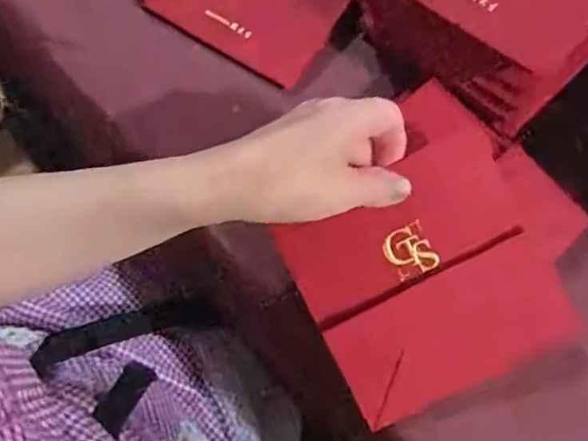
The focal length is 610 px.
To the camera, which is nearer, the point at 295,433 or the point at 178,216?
the point at 178,216

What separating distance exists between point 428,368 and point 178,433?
0.215 metres

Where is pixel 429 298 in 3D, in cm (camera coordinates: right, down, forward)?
(8.1, 4.7, 37.3)

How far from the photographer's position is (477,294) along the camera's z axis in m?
0.380

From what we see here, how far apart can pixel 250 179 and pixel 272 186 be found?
0.012 meters

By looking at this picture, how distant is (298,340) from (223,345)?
68 mm

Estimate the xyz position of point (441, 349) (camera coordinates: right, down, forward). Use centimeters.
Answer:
(8.9, 7.8, 37.9)

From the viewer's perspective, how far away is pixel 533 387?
387 mm

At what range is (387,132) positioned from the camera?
0.354m

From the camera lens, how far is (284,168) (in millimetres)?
308

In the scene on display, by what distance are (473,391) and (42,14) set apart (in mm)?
413

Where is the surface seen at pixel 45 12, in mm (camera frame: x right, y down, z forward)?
(-193, -162, 461)

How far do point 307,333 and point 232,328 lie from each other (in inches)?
2.69

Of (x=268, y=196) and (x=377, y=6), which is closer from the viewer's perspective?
(x=268, y=196)

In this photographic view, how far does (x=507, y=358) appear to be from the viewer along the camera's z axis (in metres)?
0.384

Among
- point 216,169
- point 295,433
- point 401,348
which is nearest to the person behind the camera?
point 216,169

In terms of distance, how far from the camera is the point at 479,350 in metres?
0.382

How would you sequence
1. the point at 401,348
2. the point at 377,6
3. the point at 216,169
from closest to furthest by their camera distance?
the point at 216,169
the point at 401,348
the point at 377,6

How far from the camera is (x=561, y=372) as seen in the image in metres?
0.394

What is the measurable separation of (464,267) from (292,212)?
11.9 centimetres

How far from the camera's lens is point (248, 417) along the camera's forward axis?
21.72 inches

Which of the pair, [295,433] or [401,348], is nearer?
[401,348]

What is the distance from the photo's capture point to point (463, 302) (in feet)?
1.239
